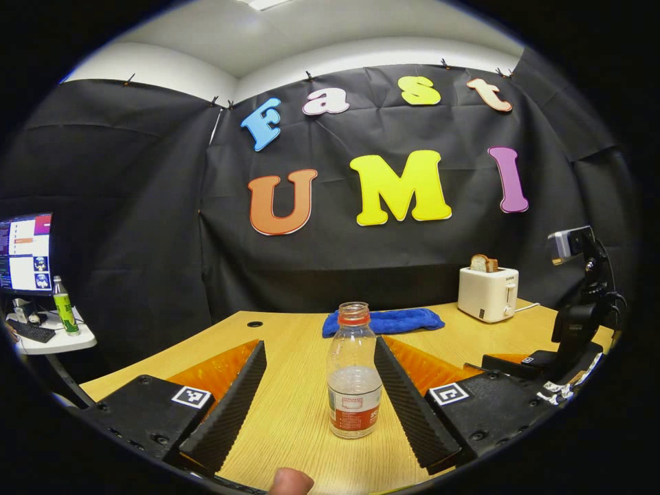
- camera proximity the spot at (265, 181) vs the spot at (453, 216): the spot at (453, 216)
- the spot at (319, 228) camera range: 30.6 in
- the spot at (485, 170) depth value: 26.4 in
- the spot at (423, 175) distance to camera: 28.7 in
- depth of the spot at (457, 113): 27.3 in
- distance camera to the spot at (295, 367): 14.3 in
